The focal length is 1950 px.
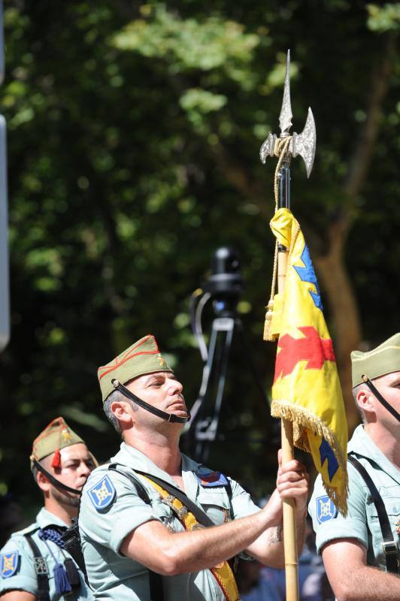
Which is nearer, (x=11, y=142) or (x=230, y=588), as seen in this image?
(x=230, y=588)

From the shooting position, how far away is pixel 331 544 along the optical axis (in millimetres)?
7191

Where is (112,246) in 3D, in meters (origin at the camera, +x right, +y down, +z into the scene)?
(-1.26, -0.79, 28.06)

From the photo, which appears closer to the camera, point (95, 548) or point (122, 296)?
point (95, 548)

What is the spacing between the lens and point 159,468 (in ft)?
24.1

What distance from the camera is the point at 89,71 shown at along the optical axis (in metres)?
22.1

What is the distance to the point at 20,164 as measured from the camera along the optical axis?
2708 centimetres

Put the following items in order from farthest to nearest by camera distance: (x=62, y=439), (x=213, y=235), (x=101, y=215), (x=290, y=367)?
(x=101, y=215), (x=213, y=235), (x=62, y=439), (x=290, y=367)

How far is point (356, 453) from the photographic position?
776cm

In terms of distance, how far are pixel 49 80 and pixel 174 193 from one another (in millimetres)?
3859

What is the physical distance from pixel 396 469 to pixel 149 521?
4.71ft

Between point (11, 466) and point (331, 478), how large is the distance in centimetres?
1982

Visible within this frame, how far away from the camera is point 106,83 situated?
22203 millimetres

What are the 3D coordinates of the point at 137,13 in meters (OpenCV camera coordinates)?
(-0.68, -3.15, 21.31)

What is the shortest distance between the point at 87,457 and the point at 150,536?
3806 mm

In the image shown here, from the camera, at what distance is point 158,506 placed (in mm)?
7027

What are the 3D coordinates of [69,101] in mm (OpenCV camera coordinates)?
(-1590, -2424, 23719)

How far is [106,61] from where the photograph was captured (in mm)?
21766

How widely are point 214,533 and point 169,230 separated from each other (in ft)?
62.4

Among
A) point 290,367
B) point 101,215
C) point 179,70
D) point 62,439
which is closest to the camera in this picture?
point 290,367

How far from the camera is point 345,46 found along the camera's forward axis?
21437 millimetres

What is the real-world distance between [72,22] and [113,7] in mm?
1432

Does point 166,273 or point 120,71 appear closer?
point 120,71
